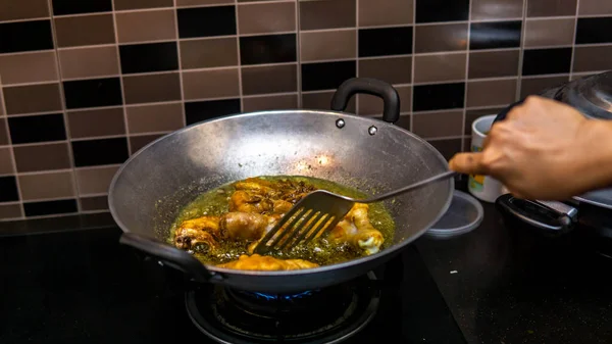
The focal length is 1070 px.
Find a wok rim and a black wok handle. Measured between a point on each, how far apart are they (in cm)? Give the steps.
Wok rim: at (313, 268), depth ≈ 106.7 cm
Black wok handle: at (170, 256), depth ≈ 104.8 cm
Gap across the image ≈ 14.0 cm
Depth gap = 106.7 - 104.8 = 1.9 cm
Total distance = sqrt(gap across the image^2 + depth gap^2) = sqrt(14.0^2 + 1.9^2) = 14.1 cm
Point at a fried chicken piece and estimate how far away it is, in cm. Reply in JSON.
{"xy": [267, 263], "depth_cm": 115.4}
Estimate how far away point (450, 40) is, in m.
1.48
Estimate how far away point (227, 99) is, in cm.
147.6
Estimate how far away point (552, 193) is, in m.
1.01
